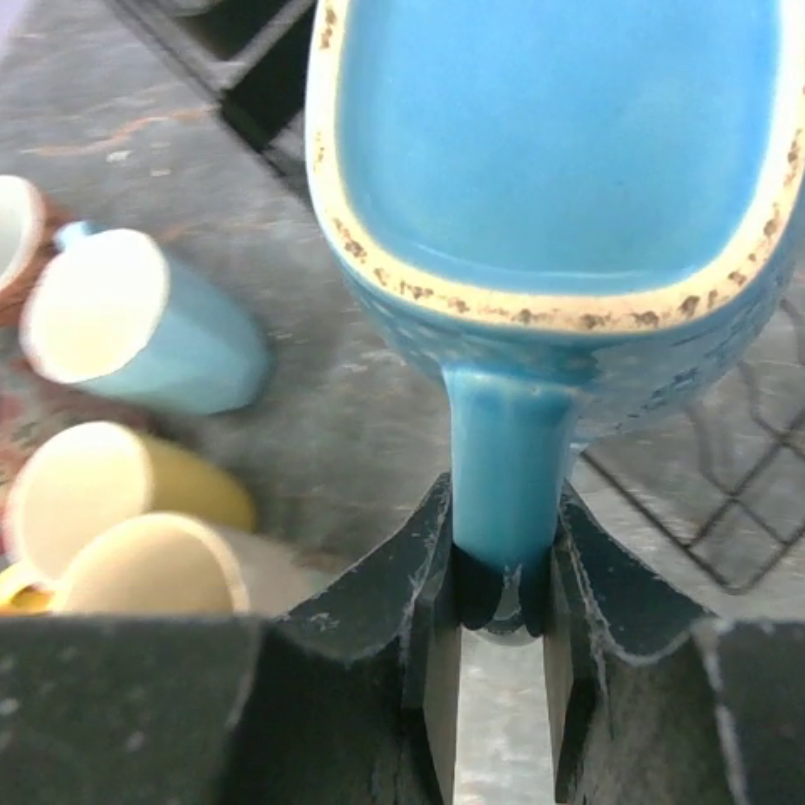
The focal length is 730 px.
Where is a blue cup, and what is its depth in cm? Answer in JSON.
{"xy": [136, 334], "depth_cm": 34.8}
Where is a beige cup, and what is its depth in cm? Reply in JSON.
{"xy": [166, 566], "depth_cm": 31.0}
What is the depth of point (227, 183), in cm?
50.8
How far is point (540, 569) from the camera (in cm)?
10.7
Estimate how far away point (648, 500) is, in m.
0.370
